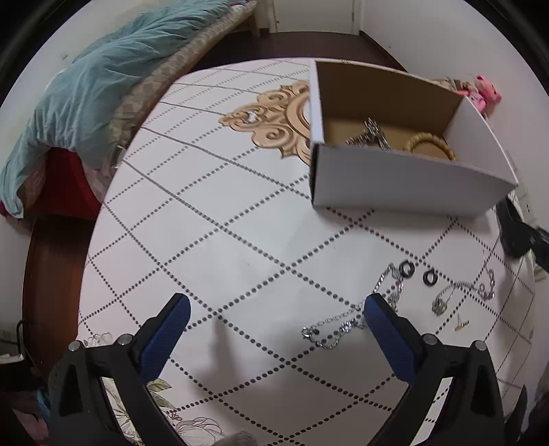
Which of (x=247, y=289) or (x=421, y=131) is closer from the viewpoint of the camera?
(x=247, y=289)

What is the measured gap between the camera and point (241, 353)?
12.9cm

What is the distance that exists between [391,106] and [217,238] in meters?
0.218

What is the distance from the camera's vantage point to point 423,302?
127 millimetres

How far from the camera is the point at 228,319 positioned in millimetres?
139

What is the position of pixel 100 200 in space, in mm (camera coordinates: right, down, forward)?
(-398, -74, 348)

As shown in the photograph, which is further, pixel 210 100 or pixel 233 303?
pixel 210 100

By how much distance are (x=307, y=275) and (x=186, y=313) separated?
84 mm

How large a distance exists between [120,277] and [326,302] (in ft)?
0.606

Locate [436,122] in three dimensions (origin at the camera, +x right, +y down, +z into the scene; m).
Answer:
(0.186, -0.129, 0.165)

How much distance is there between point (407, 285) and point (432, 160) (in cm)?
9.2

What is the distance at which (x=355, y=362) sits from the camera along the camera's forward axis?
0.391 ft

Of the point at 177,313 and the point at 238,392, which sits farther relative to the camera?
the point at 238,392

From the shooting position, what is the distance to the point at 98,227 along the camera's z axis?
7.20 inches

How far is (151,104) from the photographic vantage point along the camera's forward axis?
0.378 m

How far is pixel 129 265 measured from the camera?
162mm

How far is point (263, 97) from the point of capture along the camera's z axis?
0.746 ft
